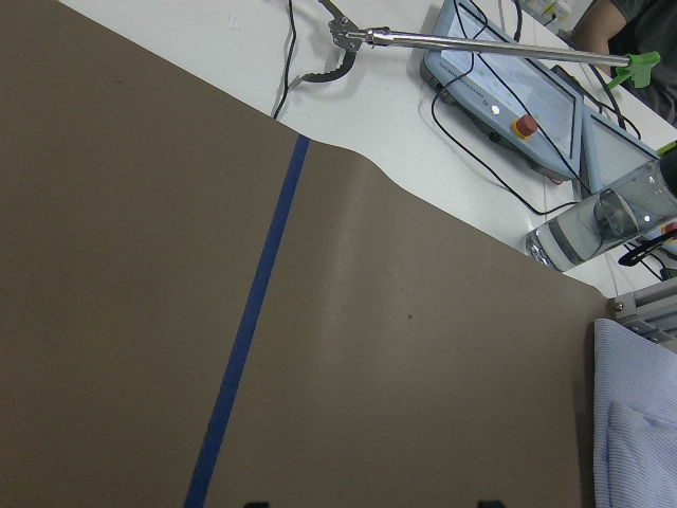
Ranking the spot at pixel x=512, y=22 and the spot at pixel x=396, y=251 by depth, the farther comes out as the spot at pixel x=512, y=22.
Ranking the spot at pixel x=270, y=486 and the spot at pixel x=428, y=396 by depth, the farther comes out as the spot at pixel x=428, y=396.
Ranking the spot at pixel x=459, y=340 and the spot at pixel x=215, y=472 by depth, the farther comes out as the spot at pixel x=459, y=340.
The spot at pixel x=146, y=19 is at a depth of fifty centimetres.
